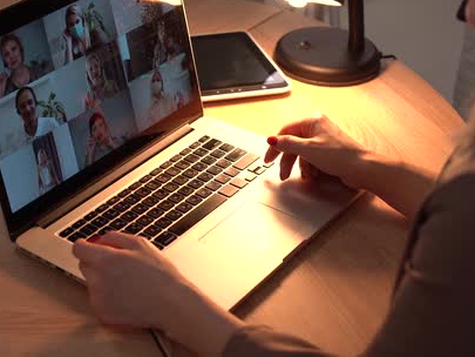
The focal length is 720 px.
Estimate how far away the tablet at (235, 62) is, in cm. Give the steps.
Endpoints: (199, 86), (285, 76)
Actual size ≈ 15.2 cm
Size in pixels = √((285 − 199)² + (86 − 76)²) = 87 px
Depth = focal length × actual size ÷ size in pixels = 720 × 15.2 ÷ 87 = 125.8 cm
